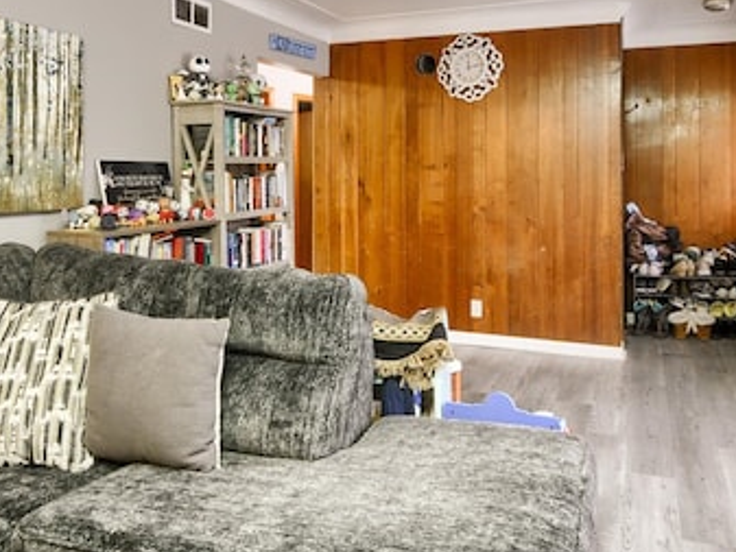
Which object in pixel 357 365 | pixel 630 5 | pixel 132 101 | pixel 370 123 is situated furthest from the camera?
pixel 370 123

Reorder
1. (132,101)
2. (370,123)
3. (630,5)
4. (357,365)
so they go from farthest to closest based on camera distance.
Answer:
(370,123)
(630,5)
(132,101)
(357,365)

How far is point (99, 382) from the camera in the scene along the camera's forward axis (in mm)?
1981

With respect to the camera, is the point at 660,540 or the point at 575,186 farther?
the point at 575,186

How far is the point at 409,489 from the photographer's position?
1687 mm

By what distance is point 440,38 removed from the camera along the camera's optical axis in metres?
4.89

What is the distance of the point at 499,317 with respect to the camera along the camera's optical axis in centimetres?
501

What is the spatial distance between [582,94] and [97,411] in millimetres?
3824

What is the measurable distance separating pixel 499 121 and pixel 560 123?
45 cm

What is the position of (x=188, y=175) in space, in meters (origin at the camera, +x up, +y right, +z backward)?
(0.56, -0.97, -3.62)

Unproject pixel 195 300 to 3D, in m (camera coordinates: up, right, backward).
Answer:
(-0.07, -0.56, -2.24)

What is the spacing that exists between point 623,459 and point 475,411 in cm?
98

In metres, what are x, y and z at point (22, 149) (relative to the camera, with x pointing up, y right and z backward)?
(0.53, -1.41, -2.76)

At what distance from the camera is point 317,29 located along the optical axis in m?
5.05

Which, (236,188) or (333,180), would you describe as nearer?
(236,188)

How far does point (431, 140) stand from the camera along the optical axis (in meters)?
5.04

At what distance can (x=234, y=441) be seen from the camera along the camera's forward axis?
2059mm

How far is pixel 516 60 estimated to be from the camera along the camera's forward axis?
4698mm

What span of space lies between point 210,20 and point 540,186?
253 centimetres

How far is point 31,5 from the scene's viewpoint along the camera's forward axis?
277 cm

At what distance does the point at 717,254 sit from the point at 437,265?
2374mm

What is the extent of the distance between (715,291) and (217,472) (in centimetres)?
482

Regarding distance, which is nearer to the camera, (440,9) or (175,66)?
(175,66)
